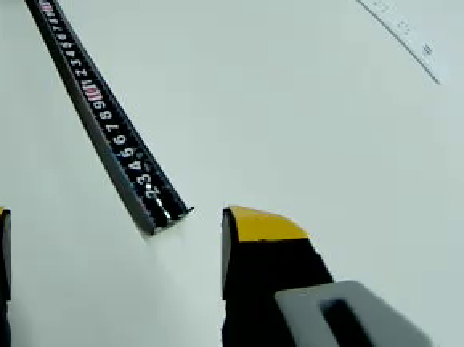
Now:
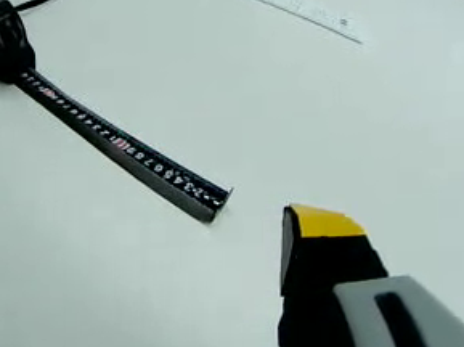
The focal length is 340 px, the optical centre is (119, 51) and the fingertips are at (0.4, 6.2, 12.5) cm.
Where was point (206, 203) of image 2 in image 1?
[153, 211]
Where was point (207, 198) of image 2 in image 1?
[159, 205]
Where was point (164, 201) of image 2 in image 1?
[111, 185]
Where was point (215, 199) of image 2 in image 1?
[169, 210]
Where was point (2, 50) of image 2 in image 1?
out of view
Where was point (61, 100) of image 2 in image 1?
[56, 20]
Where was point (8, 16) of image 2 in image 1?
out of view
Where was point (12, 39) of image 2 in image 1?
out of view
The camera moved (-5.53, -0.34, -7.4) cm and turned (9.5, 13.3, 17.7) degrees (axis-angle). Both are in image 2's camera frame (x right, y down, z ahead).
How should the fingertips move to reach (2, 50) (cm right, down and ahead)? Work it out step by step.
Same point in image 1: out of view, so can't triangulate
Depth ≈ 33.9 cm
Right of the camera ≈ -12.2 cm
Down from the camera ≈ -0.1 cm
From the fingertips = (right, down, depth) − fingertips = (-12.2, -0.1, 33.9) − (0.4, 6.2, 12.5) = (-12.6, -6.3, 21.4) cm
Between the fingers? no
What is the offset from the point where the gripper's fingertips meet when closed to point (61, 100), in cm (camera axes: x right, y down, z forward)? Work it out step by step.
Same point in image 1: (56, 20)
Lens distortion: small
With the camera's turn undone = (56, 20) rotated by (-9.5, -13.3, -17.7) degrees = (-28, 111)
Disparity in x = -28 − 61 = -89 px
Pixels from centre = -28 − 119 = -147 px
Depth = (focal length × move right − pixels from centre × move ahead) ÷ disparity = (340 × (-5.53) − (-147) × (-7.4)) ÷ (-89) = (-1880.2 − 1087.8) ÷ (-89) = -2968 ÷ (-89) = 33.3 cm
Right of the camera = (x − centre x) × depth ÷ focal length = (61 − 119) × 33.3 ÷ 340 = -5.7 cm
Down from the camera = (y − centre y) × depth ÷ focal length = (100 − 51) × 33.3 ÷ 340 = 4.8 cm
From the fingertips = (right, down, depth) − fingertips = (-5.7, 4.8, 33.3) − (0.4, 6.2, 12.5) = (-6.1, -1.4, 20.8) cm
Between the fingers? no
